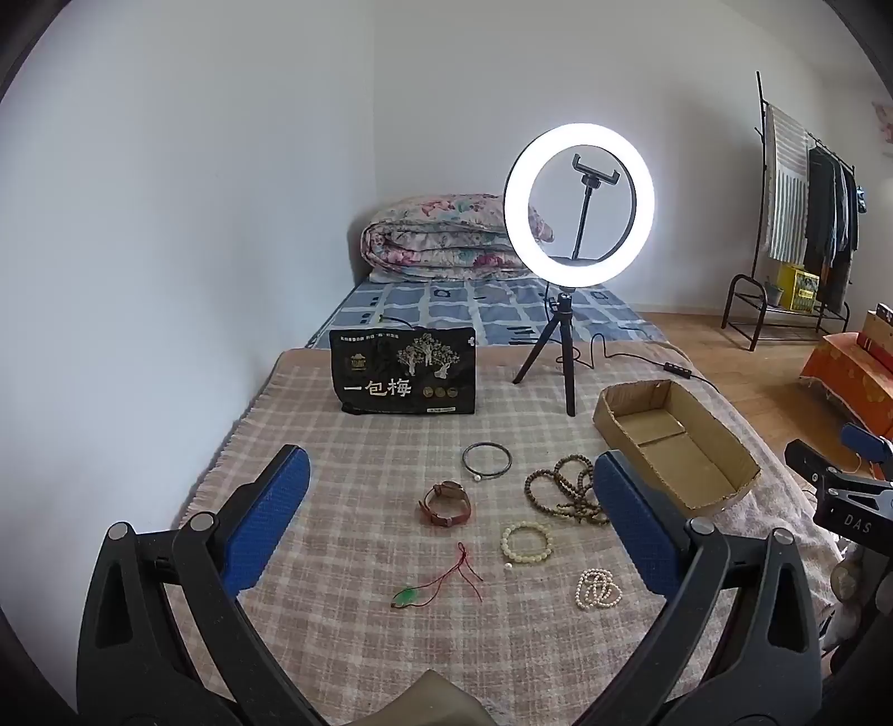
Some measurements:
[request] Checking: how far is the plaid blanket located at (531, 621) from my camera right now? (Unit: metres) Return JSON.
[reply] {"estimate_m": 0.26}
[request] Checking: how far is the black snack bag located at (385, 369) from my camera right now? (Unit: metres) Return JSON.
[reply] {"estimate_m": 0.55}
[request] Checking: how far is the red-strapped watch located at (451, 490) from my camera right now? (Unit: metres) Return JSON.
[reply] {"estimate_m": 0.41}
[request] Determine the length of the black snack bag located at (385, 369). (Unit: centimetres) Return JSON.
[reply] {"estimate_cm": 23}
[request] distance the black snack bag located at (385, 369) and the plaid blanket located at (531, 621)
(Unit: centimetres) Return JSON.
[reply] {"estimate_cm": 42}
